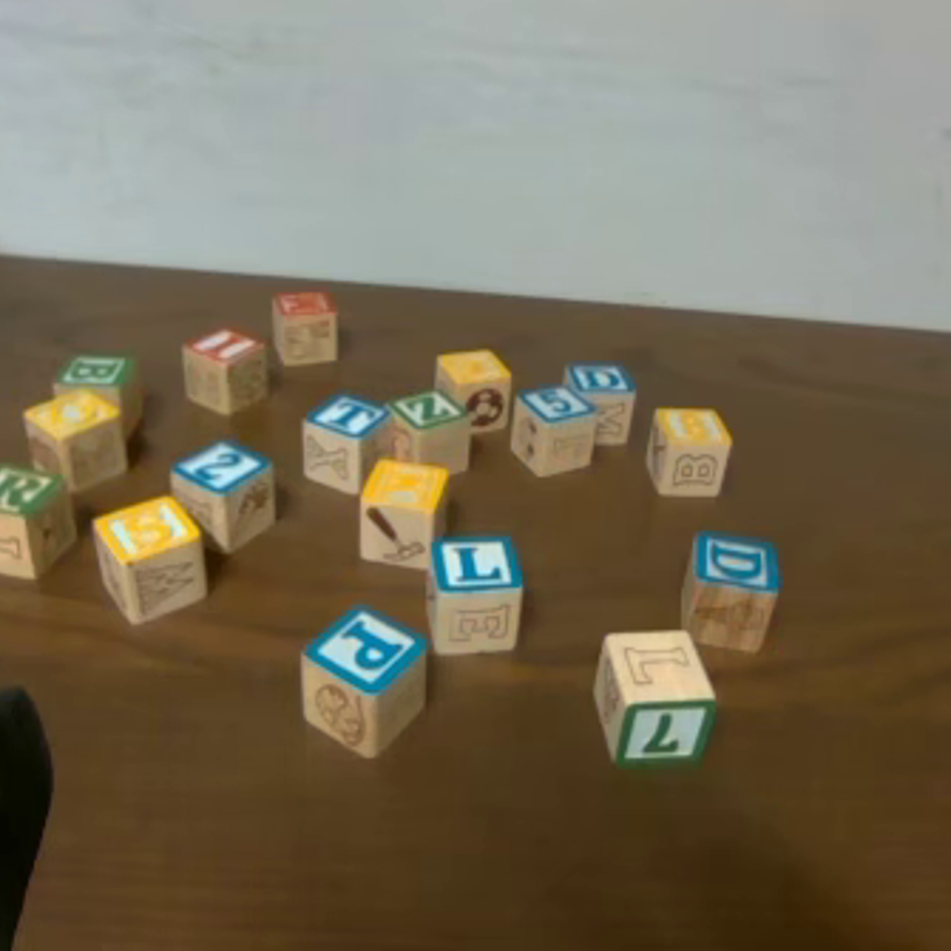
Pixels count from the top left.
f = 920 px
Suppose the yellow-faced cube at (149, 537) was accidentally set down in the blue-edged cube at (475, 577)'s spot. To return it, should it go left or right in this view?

left

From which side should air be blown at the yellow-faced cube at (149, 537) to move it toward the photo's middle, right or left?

left

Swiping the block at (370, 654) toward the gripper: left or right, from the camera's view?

right

